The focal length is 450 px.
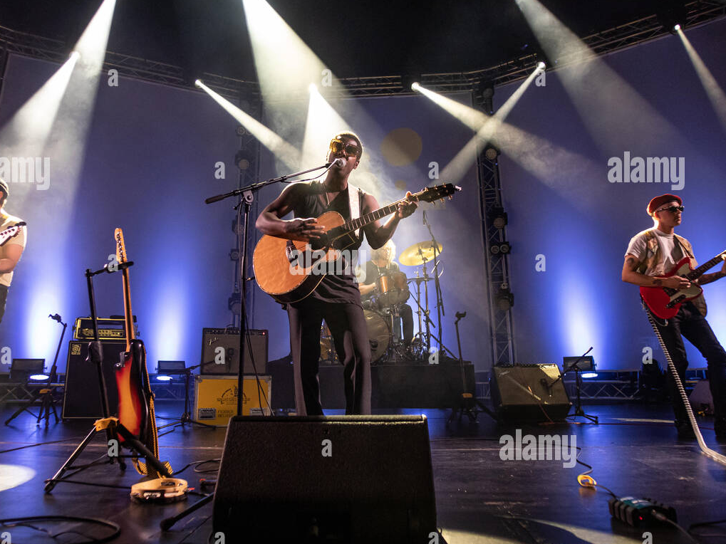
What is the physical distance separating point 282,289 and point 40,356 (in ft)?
26.9

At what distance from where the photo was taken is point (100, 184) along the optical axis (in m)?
9.39

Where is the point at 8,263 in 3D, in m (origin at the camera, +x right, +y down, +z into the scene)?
(-3.02, -0.07, 3.59)

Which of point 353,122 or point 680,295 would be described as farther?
point 353,122

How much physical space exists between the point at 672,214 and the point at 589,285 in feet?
17.6

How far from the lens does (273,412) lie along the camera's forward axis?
20.7ft

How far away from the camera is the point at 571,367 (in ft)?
21.3

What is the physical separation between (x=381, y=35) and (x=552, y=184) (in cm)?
499

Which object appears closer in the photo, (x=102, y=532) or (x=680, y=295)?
(x=102, y=532)

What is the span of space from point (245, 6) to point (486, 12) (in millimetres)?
4894

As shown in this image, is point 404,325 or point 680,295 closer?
point 680,295

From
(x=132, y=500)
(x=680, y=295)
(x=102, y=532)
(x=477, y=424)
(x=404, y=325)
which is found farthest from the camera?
(x=404, y=325)

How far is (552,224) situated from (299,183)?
27.6 feet

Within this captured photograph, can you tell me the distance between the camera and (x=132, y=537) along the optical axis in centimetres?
164

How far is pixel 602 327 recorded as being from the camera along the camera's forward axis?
9.80 metres

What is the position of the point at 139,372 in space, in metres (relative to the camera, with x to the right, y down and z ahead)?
(-1.42, 0.64, 2.71)

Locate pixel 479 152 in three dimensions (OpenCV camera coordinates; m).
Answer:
(2.63, -2.72, 10.67)

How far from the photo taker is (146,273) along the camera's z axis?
30.1ft

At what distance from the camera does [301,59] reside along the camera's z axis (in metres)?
10.4

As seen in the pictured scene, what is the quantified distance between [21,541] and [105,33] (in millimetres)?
10764

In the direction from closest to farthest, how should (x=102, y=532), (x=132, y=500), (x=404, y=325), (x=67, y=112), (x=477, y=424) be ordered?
(x=102, y=532) < (x=132, y=500) < (x=477, y=424) < (x=404, y=325) < (x=67, y=112)

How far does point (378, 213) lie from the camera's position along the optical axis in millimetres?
3148

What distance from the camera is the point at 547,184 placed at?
1052cm
